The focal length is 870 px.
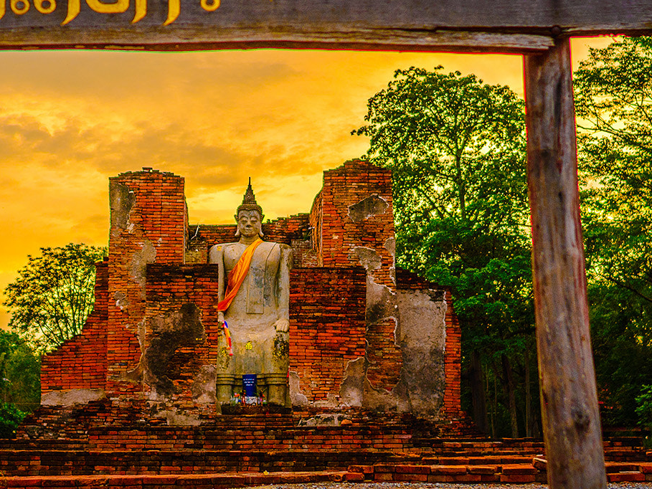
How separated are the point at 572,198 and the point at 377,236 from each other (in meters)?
11.2

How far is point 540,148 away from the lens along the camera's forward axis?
4.62 metres

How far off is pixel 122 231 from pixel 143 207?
586 millimetres

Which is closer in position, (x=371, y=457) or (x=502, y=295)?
(x=371, y=457)

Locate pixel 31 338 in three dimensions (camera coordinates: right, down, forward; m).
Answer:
(-9.93, 3.16, 28.80)

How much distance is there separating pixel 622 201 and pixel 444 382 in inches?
256

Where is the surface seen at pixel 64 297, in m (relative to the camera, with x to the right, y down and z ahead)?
(-8.68, 1.75, 28.43)

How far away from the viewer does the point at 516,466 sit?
330 inches

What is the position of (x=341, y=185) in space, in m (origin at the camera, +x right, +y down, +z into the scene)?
(0.25, -1.08, 15.97)

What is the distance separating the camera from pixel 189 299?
47.2 ft

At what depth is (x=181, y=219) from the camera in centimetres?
1603

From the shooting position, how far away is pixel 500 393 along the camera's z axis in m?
31.1

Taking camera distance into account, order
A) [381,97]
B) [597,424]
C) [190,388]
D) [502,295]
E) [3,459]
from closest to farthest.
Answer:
1. [597,424]
2. [3,459]
3. [190,388]
4. [502,295]
5. [381,97]

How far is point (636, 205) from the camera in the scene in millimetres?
19203

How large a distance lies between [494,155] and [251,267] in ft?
34.9

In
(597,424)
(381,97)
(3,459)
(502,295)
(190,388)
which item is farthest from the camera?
(381,97)

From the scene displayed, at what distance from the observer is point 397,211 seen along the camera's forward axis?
947 inches

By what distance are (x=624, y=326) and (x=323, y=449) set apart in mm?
18401

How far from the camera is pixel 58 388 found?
15.3 metres

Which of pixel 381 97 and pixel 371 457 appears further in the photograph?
pixel 381 97

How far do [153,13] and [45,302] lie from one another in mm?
25335

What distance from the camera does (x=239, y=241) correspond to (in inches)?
609

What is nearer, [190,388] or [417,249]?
[190,388]
